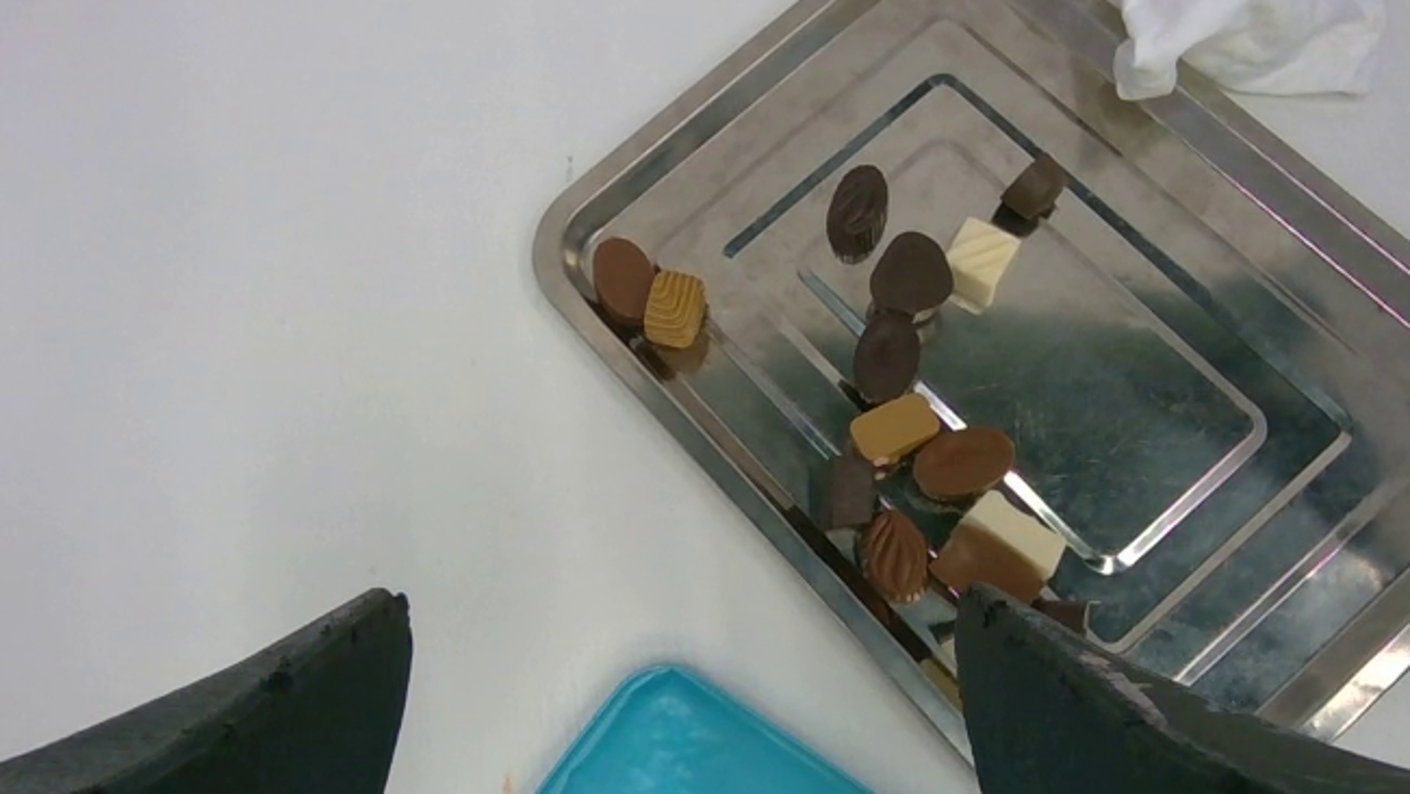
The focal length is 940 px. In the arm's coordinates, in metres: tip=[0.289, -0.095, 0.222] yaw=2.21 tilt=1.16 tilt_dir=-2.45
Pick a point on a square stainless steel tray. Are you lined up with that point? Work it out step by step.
Square stainless steel tray: pixel (1287, 417)
Where the gripper would land if it went straight down: (753, 685)
Offset right in the picture ≈ 0.204 m
Offset up in the picture ≈ 0.095 m
Picture right, in the arm's axes = (cos(yaw), sin(yaw)) = (cos(2.21), sin(2.21)) = (-0.597, 0.803)
Picture up, in the arm's axes = (-sin(yaw), cos(yaw)) = (-0.803, -0.597)
Move = offset right × picture right + offset up × picture up = 0.204 × (-0.597, 0.803) + 0.095 × (-0.803, -0.597) = (-0.198, 0.107) m
New position = tip + move = (0.289, -0.095) + (-0.198, 0.107) = (0.091, 0.012) m
Distance to move = √((-0.198)² + 0.107²) = 0.225 m
Lined up (within 0.02 m)? 0.225 ≥ 0.02, so no
